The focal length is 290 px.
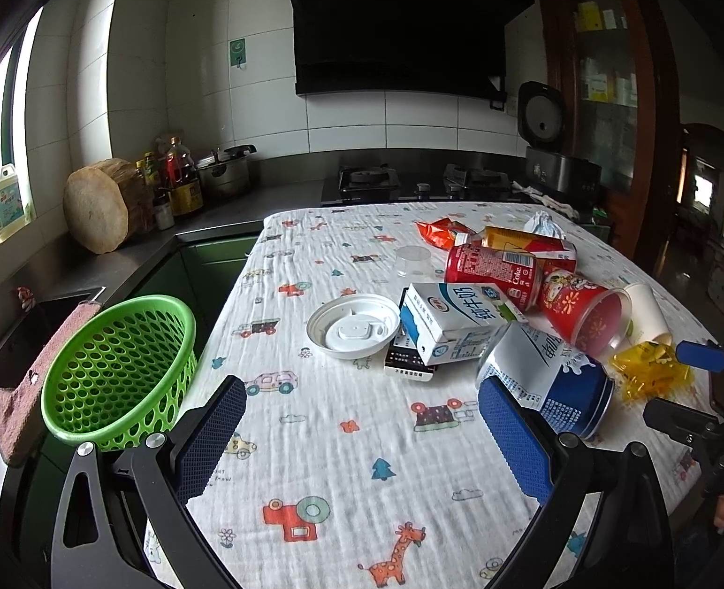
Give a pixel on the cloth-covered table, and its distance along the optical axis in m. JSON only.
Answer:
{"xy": [313, 440], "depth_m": 0.197}

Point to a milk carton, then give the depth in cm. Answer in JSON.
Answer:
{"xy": [453, 322], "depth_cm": 21.7}

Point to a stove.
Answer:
(407,182)

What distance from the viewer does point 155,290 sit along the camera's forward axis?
0.60 m

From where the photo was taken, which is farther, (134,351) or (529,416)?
(134,351)

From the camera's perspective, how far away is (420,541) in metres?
0.13

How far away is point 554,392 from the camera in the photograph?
6.34 inches

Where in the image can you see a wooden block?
(97, 212)

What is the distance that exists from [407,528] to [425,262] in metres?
0.28

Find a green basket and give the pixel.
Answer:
(118, 369)

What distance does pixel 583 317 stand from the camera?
20.1 cm

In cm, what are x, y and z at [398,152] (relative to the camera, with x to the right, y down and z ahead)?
(15.6, -60.6, 113.0)

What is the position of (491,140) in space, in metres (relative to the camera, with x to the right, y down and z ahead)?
(0.605, -0.721, 1.116)

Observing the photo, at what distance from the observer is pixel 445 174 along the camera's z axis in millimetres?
1061

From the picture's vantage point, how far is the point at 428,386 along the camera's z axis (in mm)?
237

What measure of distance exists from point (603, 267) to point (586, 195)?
619 mm

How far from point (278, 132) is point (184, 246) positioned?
2.114ft

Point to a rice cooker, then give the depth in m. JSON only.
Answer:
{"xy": [547, 153], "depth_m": 0.812}

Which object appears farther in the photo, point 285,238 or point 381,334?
point 285,238

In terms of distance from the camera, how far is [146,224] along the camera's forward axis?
25.50 inches

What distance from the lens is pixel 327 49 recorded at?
80.8 centimetres

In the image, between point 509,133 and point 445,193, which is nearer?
point 445,193

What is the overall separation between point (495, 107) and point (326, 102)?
2.502 ft
